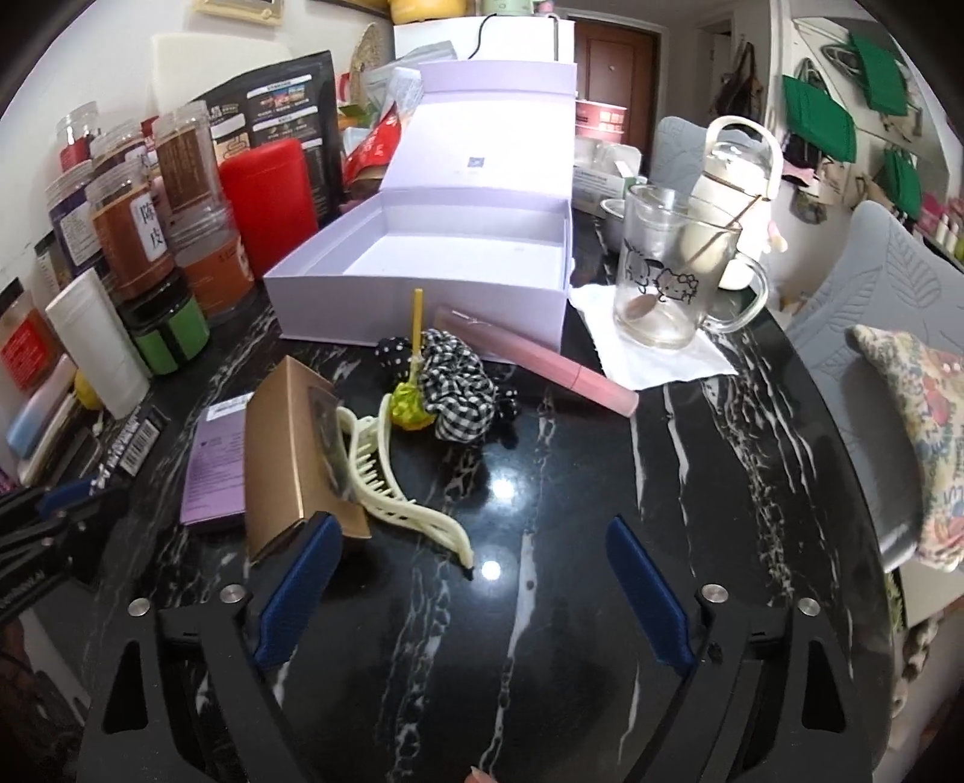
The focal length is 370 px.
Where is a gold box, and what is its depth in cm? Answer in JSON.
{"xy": [290, 452], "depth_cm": 13.3}
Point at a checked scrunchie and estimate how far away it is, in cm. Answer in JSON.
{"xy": [458, 392], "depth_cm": 16.3}
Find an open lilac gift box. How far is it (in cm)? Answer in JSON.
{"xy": [434, 265], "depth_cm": 33.5}
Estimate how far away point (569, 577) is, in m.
0.15
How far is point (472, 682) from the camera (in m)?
0.12
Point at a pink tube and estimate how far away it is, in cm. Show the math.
Location: (543, 362)
Edges: (435, 314), (637, 405)
Size in pixels = sqrt((637 - 435)^2 + (405 - 314)^2) = 222 px
Physical size ≈ 13.0 cm
Depth = focal length * physical size / size in pixels = 370 * 13.0 / 222 = 21.7 cm
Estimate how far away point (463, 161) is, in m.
0.36
